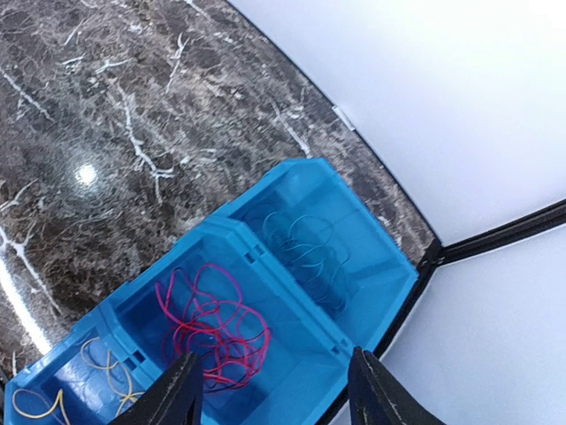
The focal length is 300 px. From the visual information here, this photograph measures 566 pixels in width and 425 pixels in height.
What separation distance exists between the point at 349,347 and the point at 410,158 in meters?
0.42

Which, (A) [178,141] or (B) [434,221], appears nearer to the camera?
(A) [178,141]

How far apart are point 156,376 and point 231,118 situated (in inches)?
15.56

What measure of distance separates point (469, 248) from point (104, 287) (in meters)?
0.65

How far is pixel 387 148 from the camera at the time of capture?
23.17 inches

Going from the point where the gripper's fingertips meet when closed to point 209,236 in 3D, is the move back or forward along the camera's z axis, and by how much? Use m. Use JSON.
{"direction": "forward", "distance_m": 0.227}

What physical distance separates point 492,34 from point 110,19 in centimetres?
68.4

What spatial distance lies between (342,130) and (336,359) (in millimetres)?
428

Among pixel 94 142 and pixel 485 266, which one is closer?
pixel 94 142

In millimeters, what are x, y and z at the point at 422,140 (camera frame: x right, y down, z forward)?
(282, -139, 523)

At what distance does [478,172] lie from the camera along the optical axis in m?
0.47

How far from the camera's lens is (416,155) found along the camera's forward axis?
55.1 centimetres

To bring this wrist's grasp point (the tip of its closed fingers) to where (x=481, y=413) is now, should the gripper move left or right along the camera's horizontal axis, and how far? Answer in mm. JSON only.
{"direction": "right", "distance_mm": 234}

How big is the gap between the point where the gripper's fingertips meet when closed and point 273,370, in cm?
30.9

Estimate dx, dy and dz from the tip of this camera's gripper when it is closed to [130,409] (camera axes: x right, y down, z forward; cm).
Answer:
(-3.6, -0.4, -3.6)

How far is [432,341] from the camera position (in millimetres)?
421

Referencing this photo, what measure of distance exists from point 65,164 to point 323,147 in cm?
42.6

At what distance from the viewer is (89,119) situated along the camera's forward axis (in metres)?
0.38

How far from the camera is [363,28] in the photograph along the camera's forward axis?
0.47 m

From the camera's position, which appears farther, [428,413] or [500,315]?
[500,315]

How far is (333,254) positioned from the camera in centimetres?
44.5

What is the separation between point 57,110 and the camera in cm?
36.7

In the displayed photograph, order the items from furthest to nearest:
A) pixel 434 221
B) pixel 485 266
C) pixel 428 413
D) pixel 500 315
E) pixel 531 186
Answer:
1. pixel 434 221
2. pixel 485 266
3. pixel 531 186
4. pixel 500 315
5. pixel 428 413

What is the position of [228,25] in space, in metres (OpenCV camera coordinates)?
(-0.100, -0.408, 0.567)

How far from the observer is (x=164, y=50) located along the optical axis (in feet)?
1.58

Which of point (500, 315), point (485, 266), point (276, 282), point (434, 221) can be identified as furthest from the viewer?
point (434, 221)

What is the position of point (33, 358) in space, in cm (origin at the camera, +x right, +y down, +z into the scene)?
(-29.0, 17.4, 25.4)
